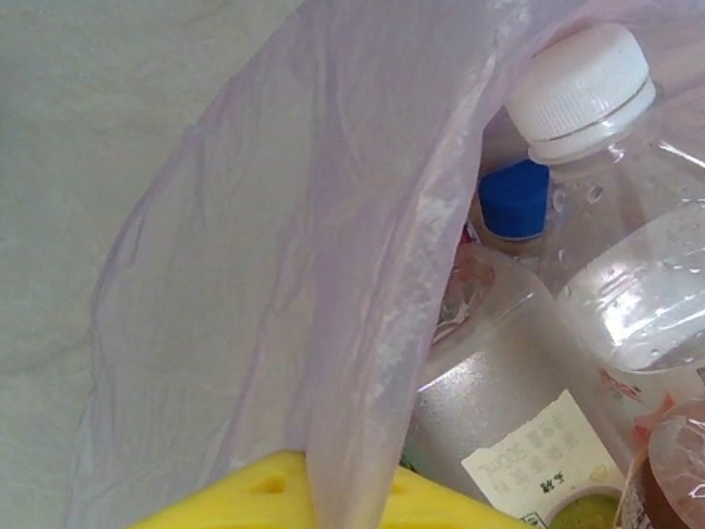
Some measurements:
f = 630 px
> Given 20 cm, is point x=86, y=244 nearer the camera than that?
no
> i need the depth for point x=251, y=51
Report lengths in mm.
414 mm
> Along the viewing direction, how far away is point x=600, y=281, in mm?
158 mm
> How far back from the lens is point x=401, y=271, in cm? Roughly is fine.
8 cm
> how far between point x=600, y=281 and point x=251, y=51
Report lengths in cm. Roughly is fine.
32 cm
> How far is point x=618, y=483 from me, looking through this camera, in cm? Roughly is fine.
16 cm
